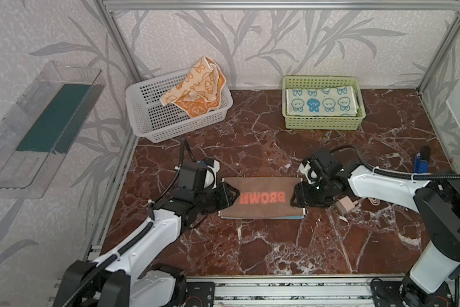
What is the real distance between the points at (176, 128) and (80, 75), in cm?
32.8
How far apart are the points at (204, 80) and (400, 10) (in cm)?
77.7
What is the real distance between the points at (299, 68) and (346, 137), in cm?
34.8
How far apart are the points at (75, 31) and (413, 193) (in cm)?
98.6
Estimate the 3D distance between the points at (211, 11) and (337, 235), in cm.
83.6
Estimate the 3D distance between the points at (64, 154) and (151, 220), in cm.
27.4
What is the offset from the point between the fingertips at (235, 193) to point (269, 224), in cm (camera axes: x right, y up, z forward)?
10.1, -9.7, 0.7
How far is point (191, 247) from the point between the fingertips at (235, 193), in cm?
19.4
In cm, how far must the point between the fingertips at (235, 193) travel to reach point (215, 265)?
20.0
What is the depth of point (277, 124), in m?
1.13
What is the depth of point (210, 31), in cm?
108.2
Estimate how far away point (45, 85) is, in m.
0.75
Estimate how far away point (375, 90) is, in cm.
125.8
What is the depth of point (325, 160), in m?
0.75
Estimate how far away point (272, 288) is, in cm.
78.3
